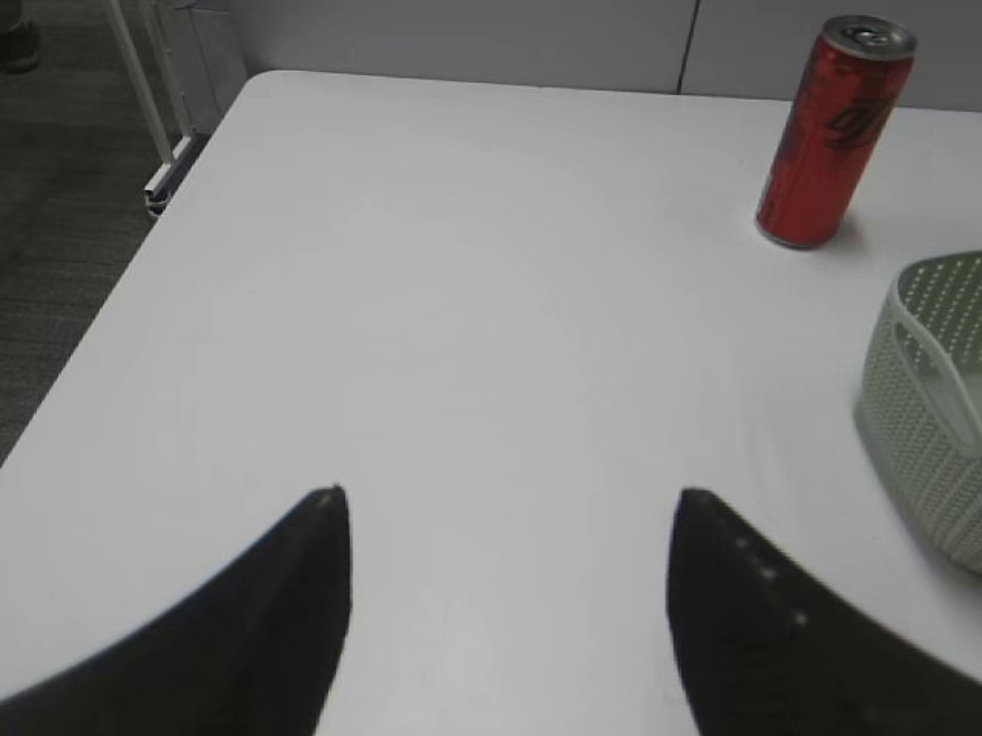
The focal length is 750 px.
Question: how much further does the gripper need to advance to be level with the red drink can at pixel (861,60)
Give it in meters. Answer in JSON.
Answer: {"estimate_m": 0.359}

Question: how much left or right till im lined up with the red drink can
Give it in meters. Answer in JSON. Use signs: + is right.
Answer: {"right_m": 0.203}

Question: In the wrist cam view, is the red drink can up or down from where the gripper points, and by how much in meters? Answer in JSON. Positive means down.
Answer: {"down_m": -0.074}

